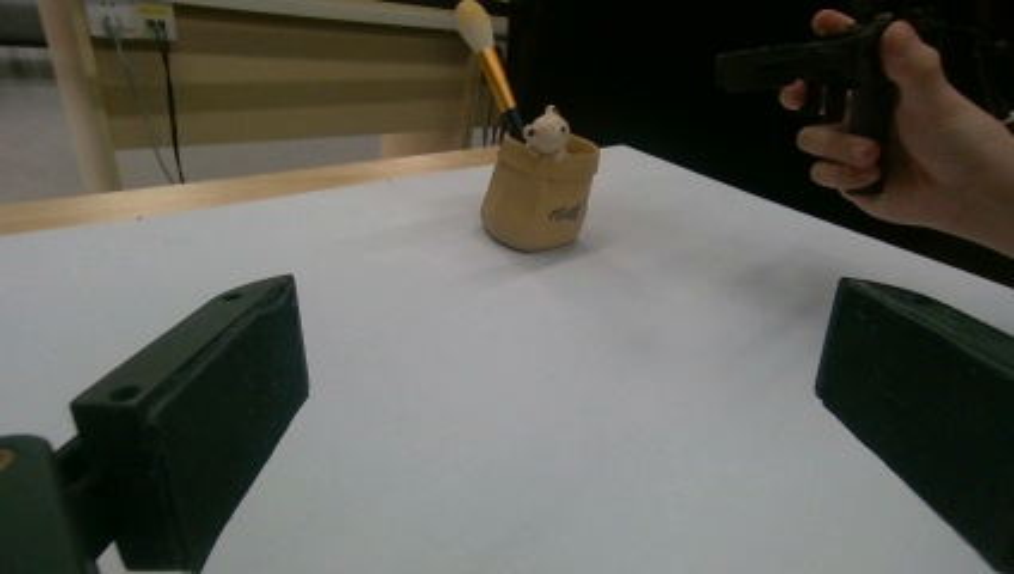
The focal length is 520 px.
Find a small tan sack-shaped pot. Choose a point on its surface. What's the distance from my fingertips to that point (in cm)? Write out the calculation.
Where the fingertips would meet: at (553, 296), depth ≈ 11.2 cm
Small tan sack-shaped pot: at (539, 182), depth ≈ 37.4 cm
Ahead = object depth − fingertip depth = 37.4 − 11.2 = 26.2 cm
Right of the fingertips ≈ 1.3 cm
Down from the fingertips ≈ -7.7 cm
Total distance = √(ahead² + right² + down²) = √(26.2² + 1.3² + (-7.7)²) = 27.3 cm
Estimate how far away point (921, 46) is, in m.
0.285
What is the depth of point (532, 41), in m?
1.579
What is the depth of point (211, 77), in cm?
139.7
